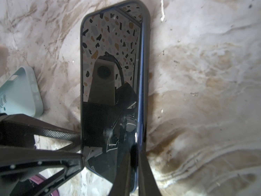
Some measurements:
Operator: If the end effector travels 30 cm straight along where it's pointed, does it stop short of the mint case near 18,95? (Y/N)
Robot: N
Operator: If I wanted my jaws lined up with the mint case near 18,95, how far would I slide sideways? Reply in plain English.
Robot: Something like 20.1 cm to the left.
